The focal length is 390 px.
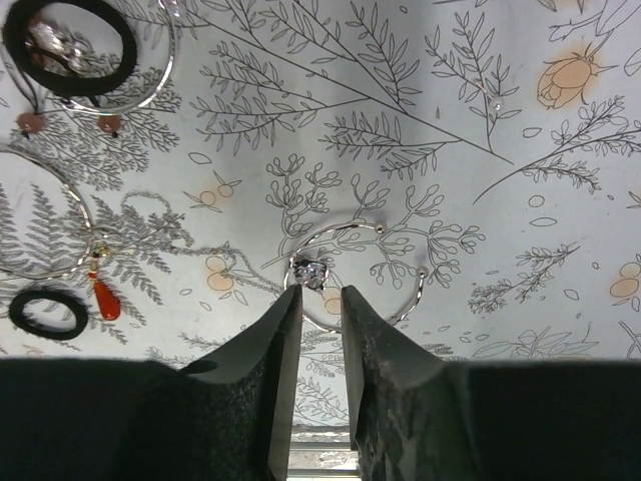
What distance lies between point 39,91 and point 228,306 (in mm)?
120

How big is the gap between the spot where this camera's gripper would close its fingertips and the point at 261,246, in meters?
0.046

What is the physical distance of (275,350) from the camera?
87 millimetres

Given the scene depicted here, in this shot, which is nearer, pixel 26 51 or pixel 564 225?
pixel 26 51

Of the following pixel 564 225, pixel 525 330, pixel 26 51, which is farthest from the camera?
pixel 525 330

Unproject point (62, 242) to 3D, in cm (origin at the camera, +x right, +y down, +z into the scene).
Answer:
(-12.3, -0.1, 18.3)

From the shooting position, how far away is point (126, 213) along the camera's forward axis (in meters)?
0.175

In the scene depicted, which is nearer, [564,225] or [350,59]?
[350,59]

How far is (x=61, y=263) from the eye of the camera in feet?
0.617

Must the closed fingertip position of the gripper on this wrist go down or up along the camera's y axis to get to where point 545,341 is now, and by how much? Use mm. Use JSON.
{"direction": "down", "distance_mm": 32}

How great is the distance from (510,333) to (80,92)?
21.7cm

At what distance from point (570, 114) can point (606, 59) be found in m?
0.020

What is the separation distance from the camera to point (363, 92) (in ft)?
0.484

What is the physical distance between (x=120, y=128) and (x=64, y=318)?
11.3 centimetres

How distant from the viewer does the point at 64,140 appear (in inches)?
6.26

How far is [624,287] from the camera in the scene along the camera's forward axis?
0.187 meters

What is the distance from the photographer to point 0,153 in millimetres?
163

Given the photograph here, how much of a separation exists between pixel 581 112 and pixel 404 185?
7.2 cm

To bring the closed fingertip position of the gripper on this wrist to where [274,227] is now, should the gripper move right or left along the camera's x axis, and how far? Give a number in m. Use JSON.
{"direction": "left", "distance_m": 0.021}

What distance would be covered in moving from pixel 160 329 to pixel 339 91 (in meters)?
0.150

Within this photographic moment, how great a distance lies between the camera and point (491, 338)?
20.4 centimetres

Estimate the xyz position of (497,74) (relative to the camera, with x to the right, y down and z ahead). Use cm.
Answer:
(6.4, -6.3, 14.3)

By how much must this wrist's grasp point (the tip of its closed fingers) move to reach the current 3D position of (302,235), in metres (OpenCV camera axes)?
(-0.009, -0.023, 0.029)

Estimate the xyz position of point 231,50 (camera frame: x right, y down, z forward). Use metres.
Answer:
(-0.034, -0.071, 0.142)

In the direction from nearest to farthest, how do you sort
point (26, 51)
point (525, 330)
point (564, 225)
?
point (26, 51), point (564, 225), point (525, 330)

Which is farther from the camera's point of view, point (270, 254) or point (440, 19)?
point (270, 254)

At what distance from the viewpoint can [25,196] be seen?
0.172m
